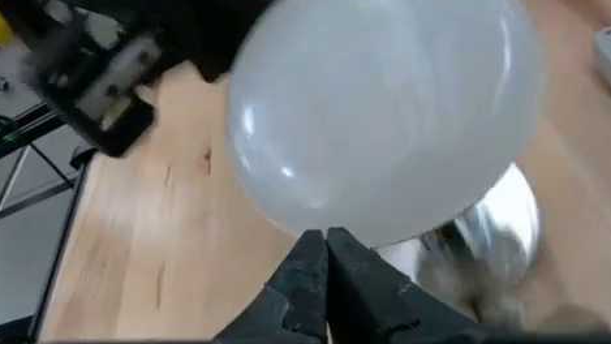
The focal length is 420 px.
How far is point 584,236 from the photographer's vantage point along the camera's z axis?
0.759 feet

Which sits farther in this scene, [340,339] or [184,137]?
[184,137]

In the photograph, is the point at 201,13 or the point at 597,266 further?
the point at 597,266

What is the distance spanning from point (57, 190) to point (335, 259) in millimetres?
2197

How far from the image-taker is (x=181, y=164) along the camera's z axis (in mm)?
427

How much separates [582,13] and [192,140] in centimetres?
35.7

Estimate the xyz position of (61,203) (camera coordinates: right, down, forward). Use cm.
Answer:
(-110.9, 14.5, 186.4)

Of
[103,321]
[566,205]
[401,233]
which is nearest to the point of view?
[401,233]

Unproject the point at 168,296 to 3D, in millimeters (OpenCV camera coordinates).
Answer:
(-110, 99, 331)

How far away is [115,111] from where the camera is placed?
180mm

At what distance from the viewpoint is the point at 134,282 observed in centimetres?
35.7

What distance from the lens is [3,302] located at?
1.610 m

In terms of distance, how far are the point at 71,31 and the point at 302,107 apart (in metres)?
0.090

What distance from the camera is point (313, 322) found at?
6.2cm

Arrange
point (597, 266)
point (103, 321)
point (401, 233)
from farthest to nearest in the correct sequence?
point (103, 321) > point (597, 266) > point (401, 233)

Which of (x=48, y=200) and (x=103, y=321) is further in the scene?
(x=48, y=200)

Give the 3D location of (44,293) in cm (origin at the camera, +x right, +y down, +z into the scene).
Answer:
(-25.7, 12.0, 40.0)

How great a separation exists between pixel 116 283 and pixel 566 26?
16.43 inches

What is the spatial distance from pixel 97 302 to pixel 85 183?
180 millimetres

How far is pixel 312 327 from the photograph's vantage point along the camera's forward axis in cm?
6.0

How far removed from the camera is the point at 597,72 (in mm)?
287

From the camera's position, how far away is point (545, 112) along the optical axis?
286 mm

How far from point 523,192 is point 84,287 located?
37.0 centimetres
